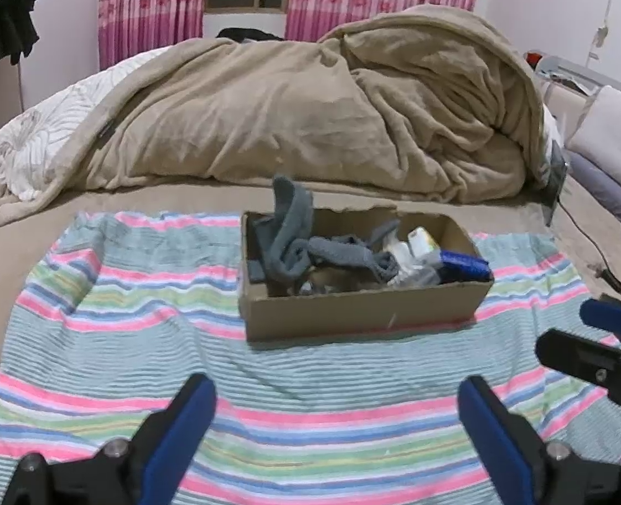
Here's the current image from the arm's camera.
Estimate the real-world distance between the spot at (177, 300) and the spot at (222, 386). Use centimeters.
12.3
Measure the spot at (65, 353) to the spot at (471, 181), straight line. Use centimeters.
72.5
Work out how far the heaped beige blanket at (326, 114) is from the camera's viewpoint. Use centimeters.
54.4
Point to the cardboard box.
(365, 314)
